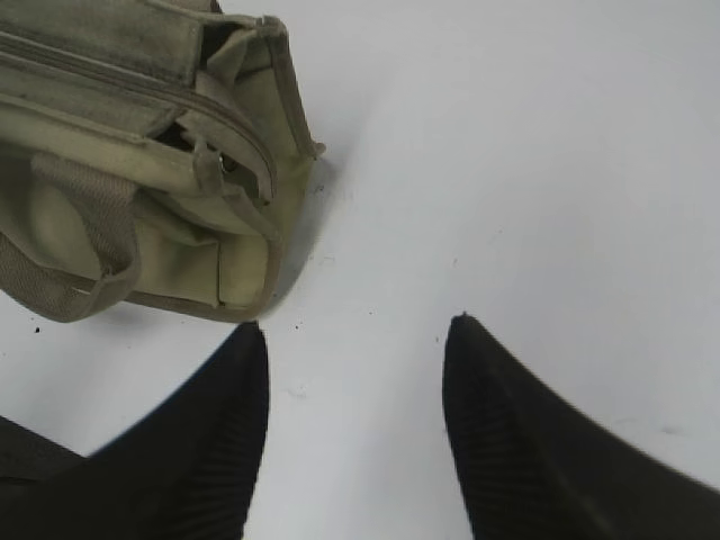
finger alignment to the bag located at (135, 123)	95 millimetres to the left, 23 millimetres up.
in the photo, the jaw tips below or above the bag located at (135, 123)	Below.
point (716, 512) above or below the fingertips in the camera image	Below.
